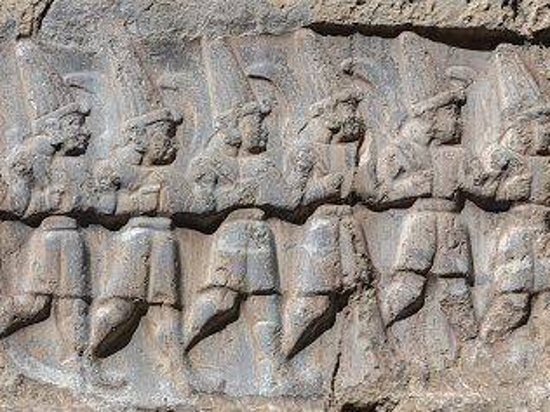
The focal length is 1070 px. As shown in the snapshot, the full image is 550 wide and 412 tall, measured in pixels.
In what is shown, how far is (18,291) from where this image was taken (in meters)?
4.36

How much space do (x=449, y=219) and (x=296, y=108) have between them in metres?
0.79

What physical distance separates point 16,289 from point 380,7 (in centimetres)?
191

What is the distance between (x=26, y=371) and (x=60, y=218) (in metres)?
0.64

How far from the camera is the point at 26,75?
438 centimetres

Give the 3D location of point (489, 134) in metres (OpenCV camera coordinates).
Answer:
(0.90, -0.30, 4.63)

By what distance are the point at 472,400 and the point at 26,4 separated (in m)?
2.44

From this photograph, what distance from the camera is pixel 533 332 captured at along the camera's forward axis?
4.63 metres

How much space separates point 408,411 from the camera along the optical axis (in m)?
4.43

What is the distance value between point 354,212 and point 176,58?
39.0 inches

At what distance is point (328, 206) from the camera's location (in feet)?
14.7

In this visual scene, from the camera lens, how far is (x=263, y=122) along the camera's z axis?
14.7 ft

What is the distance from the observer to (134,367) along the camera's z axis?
439cm

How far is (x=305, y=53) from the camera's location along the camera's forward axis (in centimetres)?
451

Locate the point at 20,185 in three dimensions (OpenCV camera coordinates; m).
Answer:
(-1.03, -0.08, 4.30)

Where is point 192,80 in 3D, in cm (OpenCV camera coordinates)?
(-35, -53, 450)

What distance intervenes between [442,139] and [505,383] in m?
1.04

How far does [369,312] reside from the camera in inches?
178
